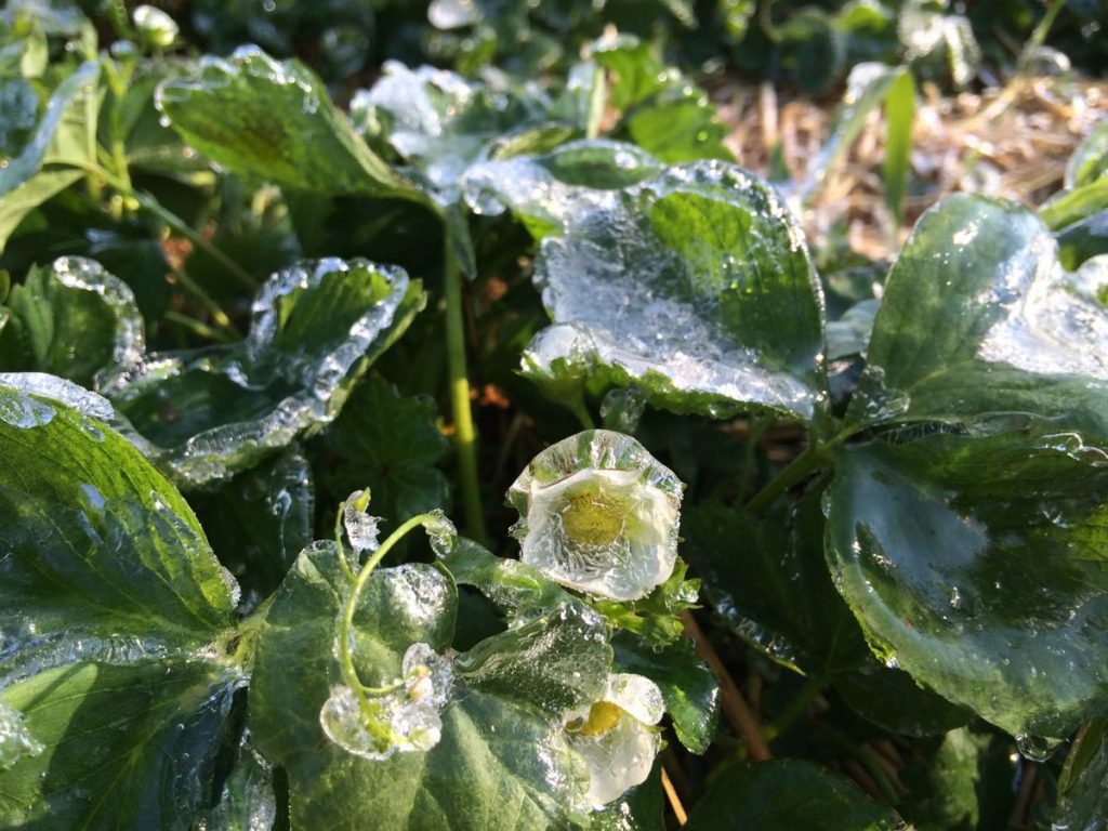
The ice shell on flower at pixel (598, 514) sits 9.5 inches from the camera.
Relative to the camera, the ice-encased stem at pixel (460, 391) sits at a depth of 12.4 inches.
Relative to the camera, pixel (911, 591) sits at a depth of 10.3 inches.
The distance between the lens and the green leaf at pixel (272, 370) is 11.9 inches.
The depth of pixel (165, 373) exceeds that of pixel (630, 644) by 1.6 inches.
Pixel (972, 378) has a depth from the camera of 11.1 inches.
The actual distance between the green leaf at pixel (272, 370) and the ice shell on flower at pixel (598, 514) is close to 3.6 inches.
